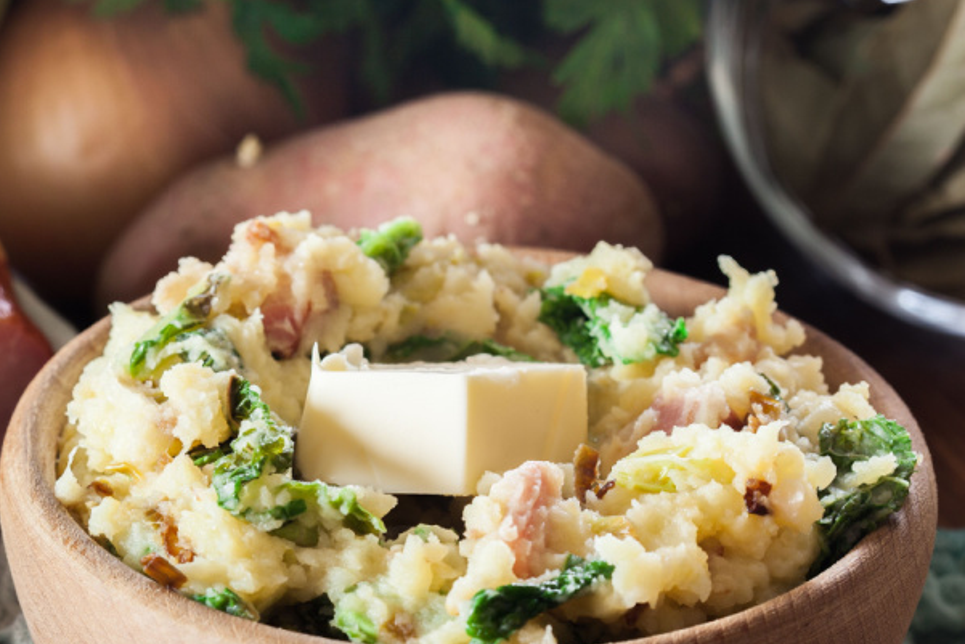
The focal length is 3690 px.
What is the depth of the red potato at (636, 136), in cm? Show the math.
Edges: (526, 66), (697, 245)
Real size ≈ 5.2 cm
Apparent size = √((697 − 526)² + (245 − 66)²) = 248 px
Distance from the camera = focal length × real size / apparent size = 3690 × 5.2 / 248 = 77.4 cm
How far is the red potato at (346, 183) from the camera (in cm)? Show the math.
Edges: (106, 257), (660, 214)
Real size ≈ 11.0 cm
Apparent size = √((660 − 106)² + (257 − 214)²) = 556 px
Distance from the camera = focal length × real size / apparent size = 3690 × 11.0 / 556 = 73.0 cm
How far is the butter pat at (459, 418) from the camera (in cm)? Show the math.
Edges: (302, 414), (587, 436)
Real size ≈ 4.6 cm
Apparent size = √((587 − 302)² + (436 − 414)²) = 286 px
Distance from the camera = focal length × real size / apparent size = 3690 × 4.6 / 286 = 59.3 cm
